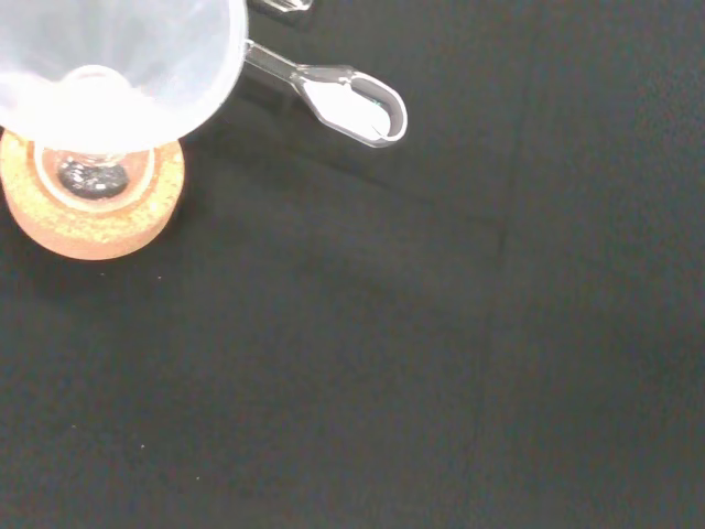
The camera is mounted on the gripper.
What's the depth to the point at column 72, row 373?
approximately 310 mm
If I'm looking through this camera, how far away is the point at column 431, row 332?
approximately 388 mm
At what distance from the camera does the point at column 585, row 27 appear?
approximately 503 mm
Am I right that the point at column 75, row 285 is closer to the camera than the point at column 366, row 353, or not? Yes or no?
yes
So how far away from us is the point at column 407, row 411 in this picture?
approximately 370 mm
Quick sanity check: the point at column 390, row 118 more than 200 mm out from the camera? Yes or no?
yes
